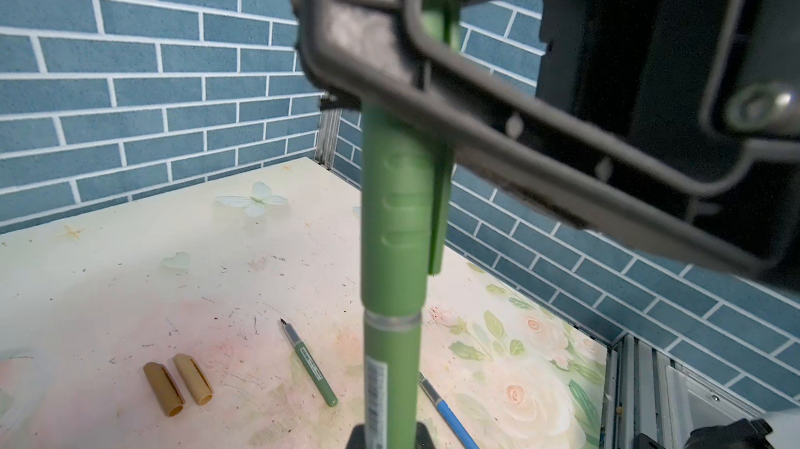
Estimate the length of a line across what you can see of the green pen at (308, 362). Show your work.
True size ≈ 11.7 cm
Edges: (282, 319), (334, 405)
Size in the image = √((334 − 282)² + (405 − 319)²) = 100 px
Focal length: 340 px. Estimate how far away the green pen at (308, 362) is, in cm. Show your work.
Depth = focal length × true size / size in the image = 340 × 11.7 / 100 = 39.8 cm
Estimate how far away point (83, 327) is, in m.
0.355
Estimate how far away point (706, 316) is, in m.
0.541
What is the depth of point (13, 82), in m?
0.363
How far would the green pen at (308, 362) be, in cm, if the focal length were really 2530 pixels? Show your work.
Depth = focal length × true size / size in the image = 2530 × 11.7 / 100 = 296.0 cm
